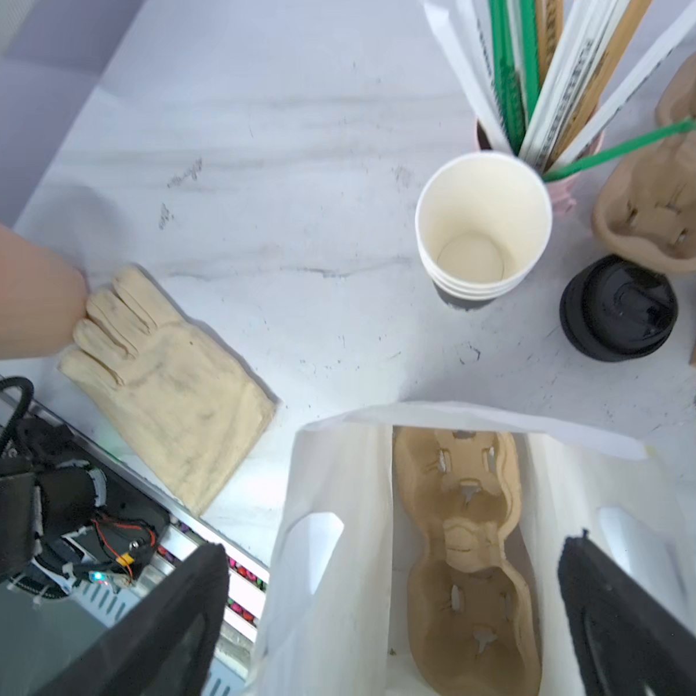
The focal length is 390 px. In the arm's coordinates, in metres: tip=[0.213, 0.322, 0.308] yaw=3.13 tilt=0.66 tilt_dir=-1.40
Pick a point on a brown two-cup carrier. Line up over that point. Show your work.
Brown two-cup carrier: pixel (467, 543)
Going straight down, the gripper lands at: (433, 455)
Error right in the picture ≈ 0.028 m
Error up in the picture ≈ -0.066 m
Picture right, in the arm's axes = (cos(yaw), sin(yaw)) = (cos(3.13), sin(3.13)) = (-1.000, 0.012)
Picture up, in the arm's axes = (-sin(yaw), cos(yaw)) = (-0.012, -1.000)
Move = error right × picture right + error up × picture up = 0.028 × (-1.000, 0.012) + (-0.066) × (-0.012, -1.000) = (-0.027, 0.066) m
Goal = tip + move = (0.213, 0.322) + (-0.027, 0.066) = (0.186, 0.388) m
Length of the move = √((-0.027)² + 0.066²) = 0.071 m
Lined up before the move (within 0.02 m)? 0.071 ≥ 0.02, so no
